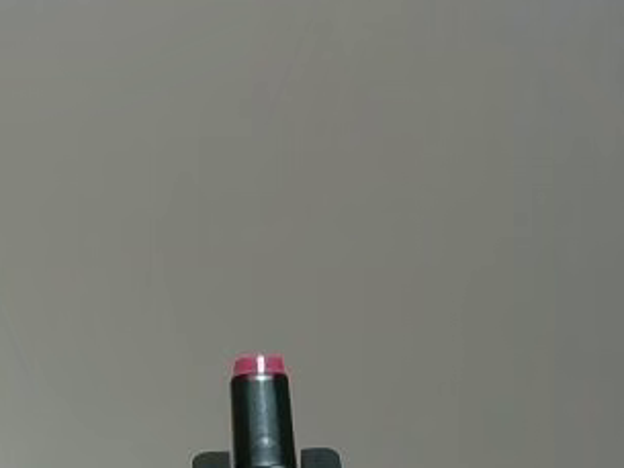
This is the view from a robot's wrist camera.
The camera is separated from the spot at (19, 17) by 34 centimeters.
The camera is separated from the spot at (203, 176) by 33 centimeters.
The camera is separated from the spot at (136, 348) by 36 centimeters.
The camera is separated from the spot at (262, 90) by 31 centimeters.
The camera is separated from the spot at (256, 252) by 32 centimeters.
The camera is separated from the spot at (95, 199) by 35 centimeters.
